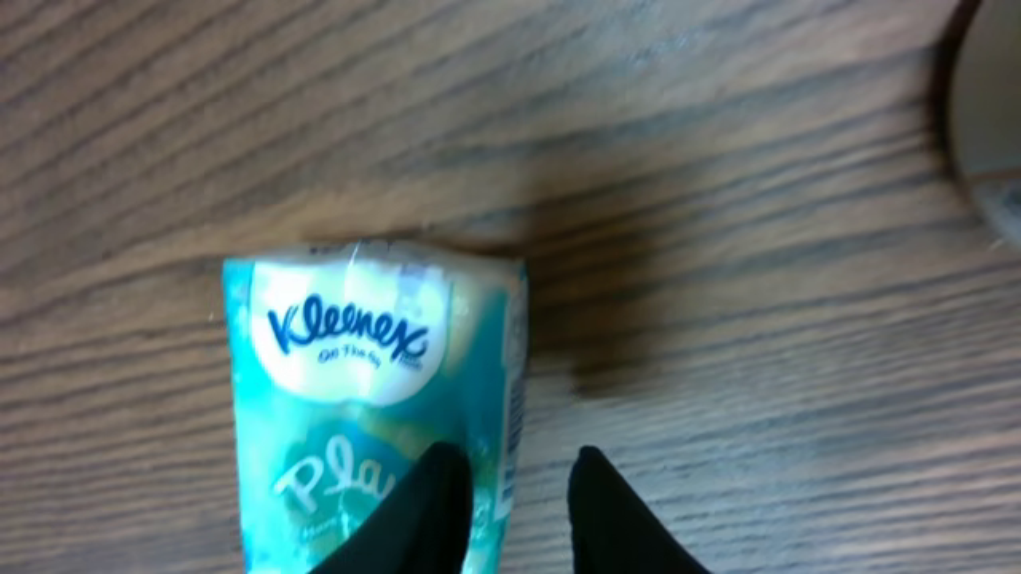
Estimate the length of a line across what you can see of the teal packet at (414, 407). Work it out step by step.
True size ≈ 5.3 cm
Edge pixels: (235, 407), (522, 407)
Size in the image = 522 − 235 = 287 px
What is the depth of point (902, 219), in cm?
9.5
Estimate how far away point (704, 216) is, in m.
0.101
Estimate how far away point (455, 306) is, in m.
0.086
